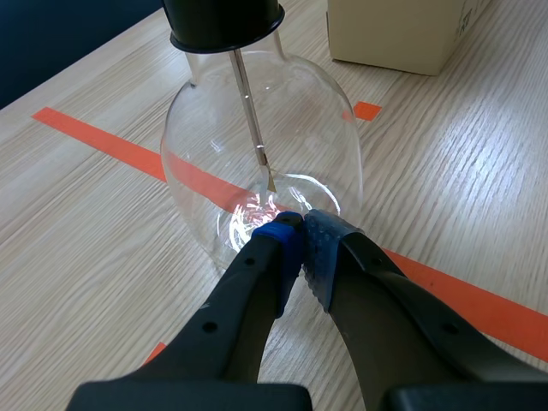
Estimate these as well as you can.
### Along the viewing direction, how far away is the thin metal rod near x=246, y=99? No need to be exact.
5 in

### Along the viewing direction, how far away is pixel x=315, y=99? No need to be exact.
5 in

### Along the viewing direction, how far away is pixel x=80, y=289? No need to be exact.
8 in

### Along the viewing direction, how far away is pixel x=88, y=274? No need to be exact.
8 in

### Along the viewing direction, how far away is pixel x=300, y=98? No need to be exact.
5 in

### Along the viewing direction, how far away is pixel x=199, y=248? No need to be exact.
8 in

